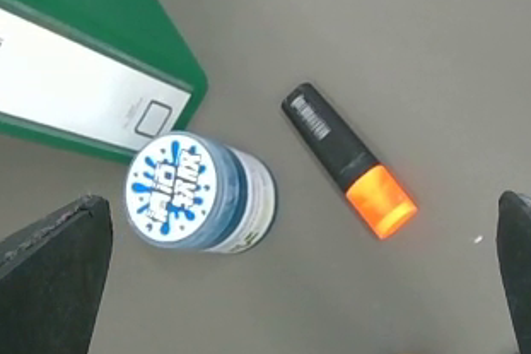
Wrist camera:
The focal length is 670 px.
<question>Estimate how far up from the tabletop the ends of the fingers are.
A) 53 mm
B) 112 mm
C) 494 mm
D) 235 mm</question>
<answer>D) 235 mm</answer>
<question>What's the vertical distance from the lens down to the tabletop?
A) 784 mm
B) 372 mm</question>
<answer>B) 372 mm</answer>
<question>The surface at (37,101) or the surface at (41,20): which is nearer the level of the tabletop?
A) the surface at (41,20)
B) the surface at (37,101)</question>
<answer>B) the surface at (37,101)</answer>
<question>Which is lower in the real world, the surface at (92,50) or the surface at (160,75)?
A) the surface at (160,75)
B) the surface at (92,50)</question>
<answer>A) the surface at (160,75)</answer>
